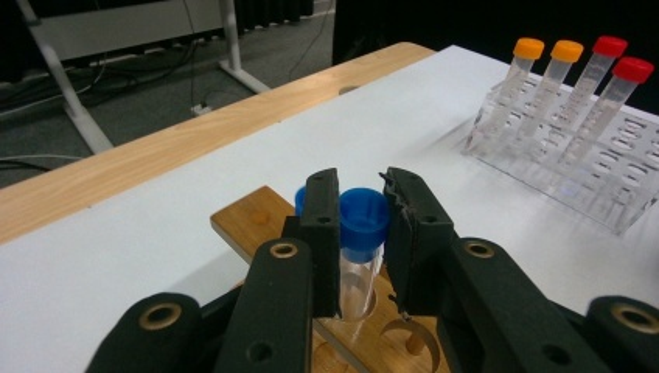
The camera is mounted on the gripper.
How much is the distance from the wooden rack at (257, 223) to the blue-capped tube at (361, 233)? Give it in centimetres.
8.6cm
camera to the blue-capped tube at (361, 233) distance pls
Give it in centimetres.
8.9cm
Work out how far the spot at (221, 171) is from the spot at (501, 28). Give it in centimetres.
102.8cm
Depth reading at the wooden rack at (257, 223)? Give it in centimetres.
16.3cm
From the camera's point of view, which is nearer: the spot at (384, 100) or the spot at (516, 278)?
the spot at (516, 278)
